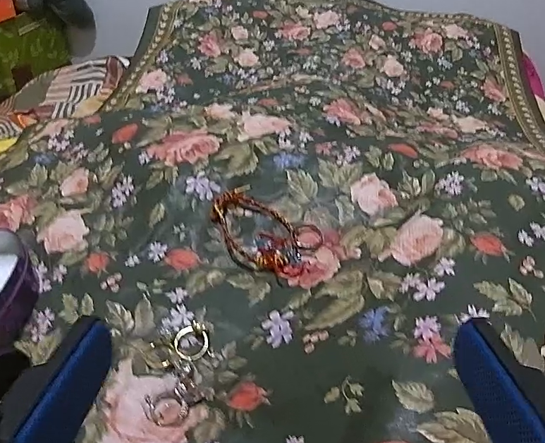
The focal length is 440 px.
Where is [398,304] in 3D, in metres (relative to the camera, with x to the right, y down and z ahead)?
(0.062, 0.041, 0.208)

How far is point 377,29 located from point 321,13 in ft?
0.453

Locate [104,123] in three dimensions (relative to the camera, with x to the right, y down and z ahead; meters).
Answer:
(-0.183, -0.105, 0.442)

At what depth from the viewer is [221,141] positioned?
1.229ft

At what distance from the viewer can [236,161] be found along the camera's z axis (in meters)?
0.343

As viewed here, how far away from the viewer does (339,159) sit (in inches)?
13.07

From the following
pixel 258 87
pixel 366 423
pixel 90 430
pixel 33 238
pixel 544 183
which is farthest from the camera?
pixel 258 87

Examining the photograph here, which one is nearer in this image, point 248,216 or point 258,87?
point 248,216

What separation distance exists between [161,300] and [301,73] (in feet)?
1.616

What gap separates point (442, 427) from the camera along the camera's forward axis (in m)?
0.143

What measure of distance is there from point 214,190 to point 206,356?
133mm

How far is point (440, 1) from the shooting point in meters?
1.344

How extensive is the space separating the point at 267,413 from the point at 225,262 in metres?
0.125

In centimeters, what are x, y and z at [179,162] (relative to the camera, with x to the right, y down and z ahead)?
(-7.6, -4.8, 34.9)

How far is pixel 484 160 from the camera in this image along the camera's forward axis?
305mm

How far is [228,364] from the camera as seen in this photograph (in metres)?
0.234

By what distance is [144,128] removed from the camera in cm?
40.0

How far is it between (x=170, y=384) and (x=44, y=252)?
158 millimetres

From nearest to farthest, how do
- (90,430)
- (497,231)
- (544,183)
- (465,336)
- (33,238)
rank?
1. (465,336)
2. (90,430)
3. (497,231)
4. (544,183)
5. (33,238)

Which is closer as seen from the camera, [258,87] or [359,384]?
[359,384]

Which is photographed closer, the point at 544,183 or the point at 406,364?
the point at 406,364

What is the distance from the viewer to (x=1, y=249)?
0.272 meters

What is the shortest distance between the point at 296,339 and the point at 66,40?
1.946m
